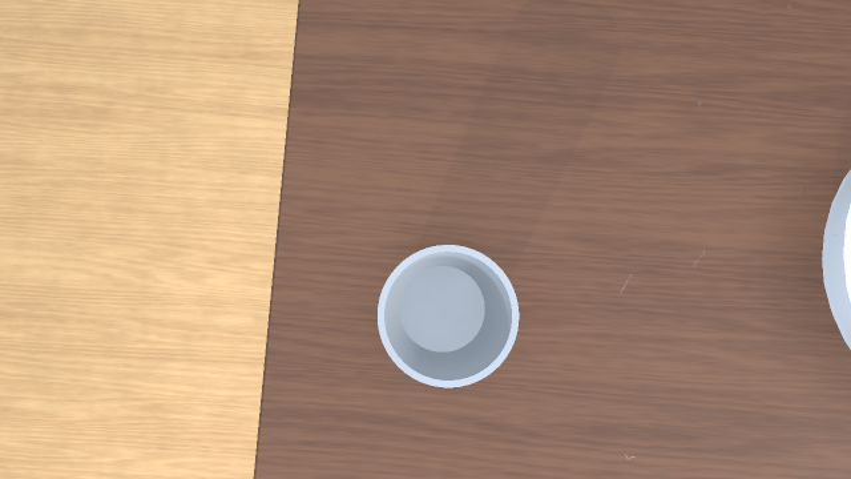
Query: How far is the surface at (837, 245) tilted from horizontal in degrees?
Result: 78 degrees.
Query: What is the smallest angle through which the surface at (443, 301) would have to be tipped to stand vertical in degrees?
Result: 90 degrees.
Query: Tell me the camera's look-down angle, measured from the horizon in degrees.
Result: 85 degrees.
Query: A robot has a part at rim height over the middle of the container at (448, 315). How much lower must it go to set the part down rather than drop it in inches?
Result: 3.3 in.
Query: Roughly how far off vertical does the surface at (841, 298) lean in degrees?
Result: 13 degrees.
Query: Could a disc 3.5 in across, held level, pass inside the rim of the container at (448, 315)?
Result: No.
